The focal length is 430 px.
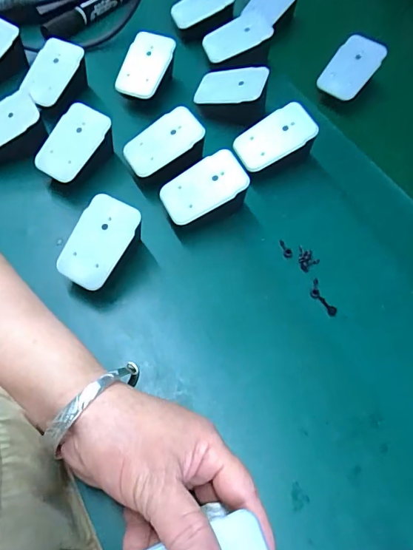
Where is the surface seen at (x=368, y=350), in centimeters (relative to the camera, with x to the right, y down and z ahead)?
(12.2, 5.6, 31.9)

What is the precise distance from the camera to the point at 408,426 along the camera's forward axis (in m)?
0.290

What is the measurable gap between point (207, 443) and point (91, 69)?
1.335 ft

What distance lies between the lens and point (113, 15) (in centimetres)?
50.1

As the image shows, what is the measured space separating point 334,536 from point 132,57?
1.399ft

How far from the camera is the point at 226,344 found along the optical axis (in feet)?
1.051

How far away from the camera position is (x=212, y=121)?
418 mm

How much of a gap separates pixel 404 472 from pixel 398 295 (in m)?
0.131

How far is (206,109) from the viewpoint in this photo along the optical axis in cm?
41.0

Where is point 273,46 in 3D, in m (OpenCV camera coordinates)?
(0.076, -0.258, 0.480)

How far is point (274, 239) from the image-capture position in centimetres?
36.0

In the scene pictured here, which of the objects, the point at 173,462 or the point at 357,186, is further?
the point at 357,186

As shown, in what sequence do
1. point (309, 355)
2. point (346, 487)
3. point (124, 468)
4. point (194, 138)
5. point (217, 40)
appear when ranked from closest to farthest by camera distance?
point (124, 468) < point (346, 487) < point (309, 355) < point (194, 138) < point (217, 40)

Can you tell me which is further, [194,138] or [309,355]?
[194,138]

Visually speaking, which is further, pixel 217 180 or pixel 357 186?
pixel 357 186

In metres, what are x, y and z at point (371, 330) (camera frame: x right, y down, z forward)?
(0.127, 0.043, 0.325)

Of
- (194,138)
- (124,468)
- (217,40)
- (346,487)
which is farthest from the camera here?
(217,40)

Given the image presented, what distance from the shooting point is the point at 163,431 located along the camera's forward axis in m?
0.217

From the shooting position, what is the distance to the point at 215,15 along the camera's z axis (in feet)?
1.489

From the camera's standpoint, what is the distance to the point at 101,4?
488 mm

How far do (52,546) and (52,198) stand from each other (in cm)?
27.0

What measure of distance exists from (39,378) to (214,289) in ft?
0.510

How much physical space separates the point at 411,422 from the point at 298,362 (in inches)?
3.32
